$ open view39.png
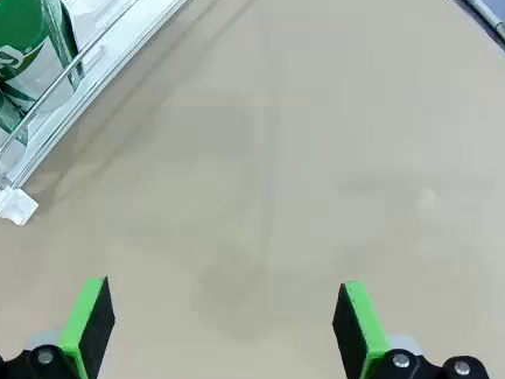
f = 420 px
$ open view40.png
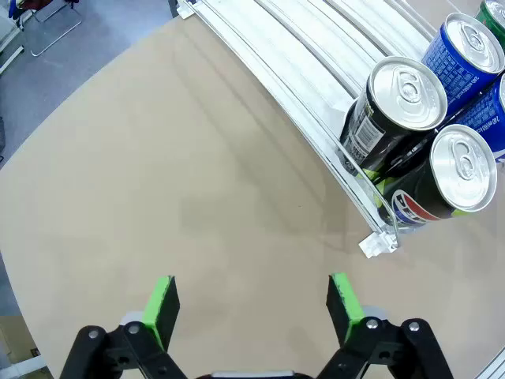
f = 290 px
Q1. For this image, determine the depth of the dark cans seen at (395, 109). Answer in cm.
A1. 14.2

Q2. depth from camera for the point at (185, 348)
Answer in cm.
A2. 24.9

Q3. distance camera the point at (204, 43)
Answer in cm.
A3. 30.8

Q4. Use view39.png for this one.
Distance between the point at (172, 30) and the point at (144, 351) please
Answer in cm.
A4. 21.6

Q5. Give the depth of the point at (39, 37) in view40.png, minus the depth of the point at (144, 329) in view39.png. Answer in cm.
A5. 135.0

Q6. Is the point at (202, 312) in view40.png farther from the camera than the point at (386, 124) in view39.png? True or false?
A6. false

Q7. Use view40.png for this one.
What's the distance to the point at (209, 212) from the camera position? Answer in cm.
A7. 27.1

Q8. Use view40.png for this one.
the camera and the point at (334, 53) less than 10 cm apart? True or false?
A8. false

